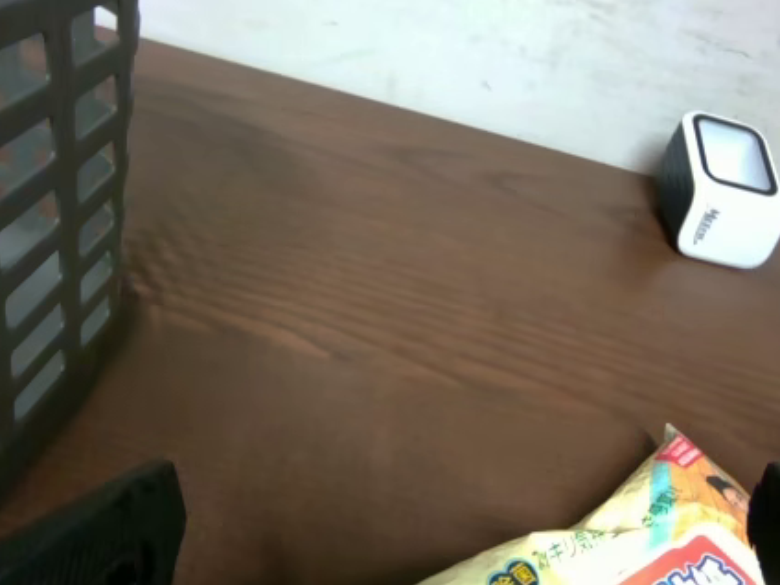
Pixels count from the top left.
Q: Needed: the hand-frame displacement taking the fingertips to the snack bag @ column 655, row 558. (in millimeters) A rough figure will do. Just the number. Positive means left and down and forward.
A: (-73, +118, +84)
